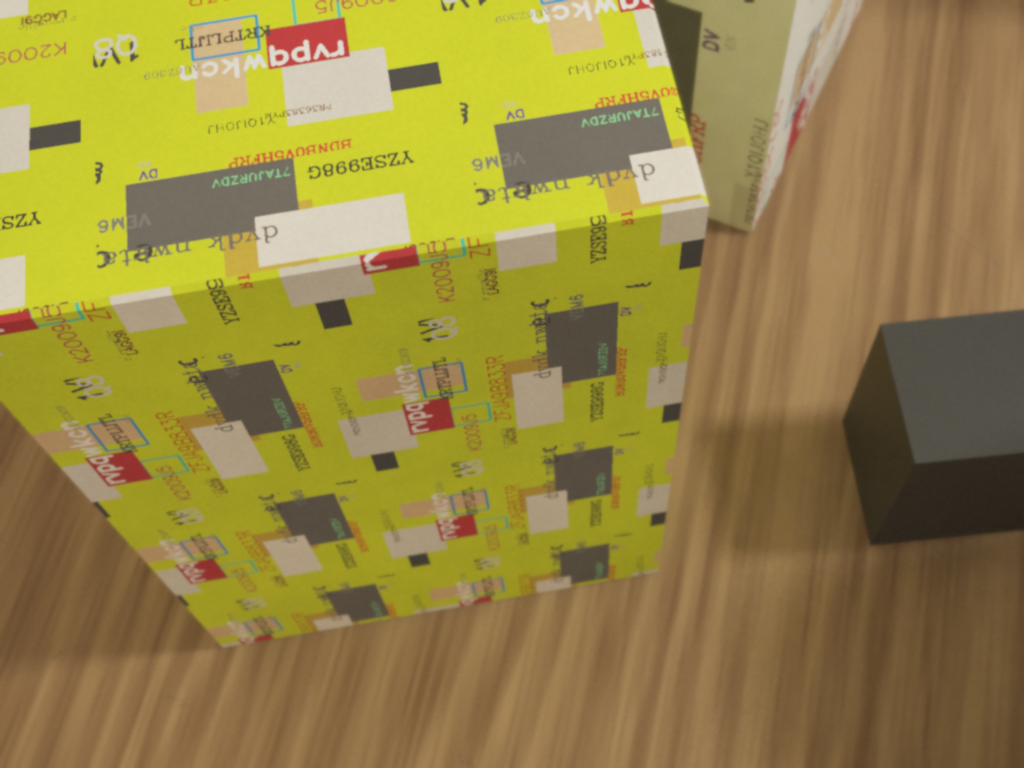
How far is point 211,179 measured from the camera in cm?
17.7

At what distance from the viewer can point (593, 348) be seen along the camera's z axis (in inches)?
7.93

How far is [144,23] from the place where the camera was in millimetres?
190

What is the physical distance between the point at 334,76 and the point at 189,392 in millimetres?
50

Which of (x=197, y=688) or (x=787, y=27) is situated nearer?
(x=787, y=27)

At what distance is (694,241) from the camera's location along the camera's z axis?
179mm

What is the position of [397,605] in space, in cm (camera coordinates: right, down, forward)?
(-2.5, 4.9, 29.3)

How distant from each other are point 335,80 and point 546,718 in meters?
0.160

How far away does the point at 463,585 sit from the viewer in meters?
0.288

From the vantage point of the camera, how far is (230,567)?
0.843 feet

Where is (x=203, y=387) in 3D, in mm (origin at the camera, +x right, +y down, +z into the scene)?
(-45, 1, 193)

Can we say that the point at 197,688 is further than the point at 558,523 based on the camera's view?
Yes

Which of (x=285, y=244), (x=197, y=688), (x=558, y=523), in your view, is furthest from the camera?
(x=197, y=688)

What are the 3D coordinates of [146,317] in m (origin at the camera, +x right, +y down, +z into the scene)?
(-0.048, -0.009, 0.174)

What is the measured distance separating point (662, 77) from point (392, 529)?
110mm

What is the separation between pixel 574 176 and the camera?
174 millimetres

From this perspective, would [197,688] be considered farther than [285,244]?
Yes

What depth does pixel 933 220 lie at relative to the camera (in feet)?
1.122

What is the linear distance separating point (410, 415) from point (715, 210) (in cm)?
15.5

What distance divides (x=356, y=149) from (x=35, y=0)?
0.057 m

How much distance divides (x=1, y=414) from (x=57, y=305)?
0.579ft

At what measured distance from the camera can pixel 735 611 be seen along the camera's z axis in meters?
0.298

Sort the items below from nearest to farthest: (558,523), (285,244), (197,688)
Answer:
(285,244), (558,523), (197,688)
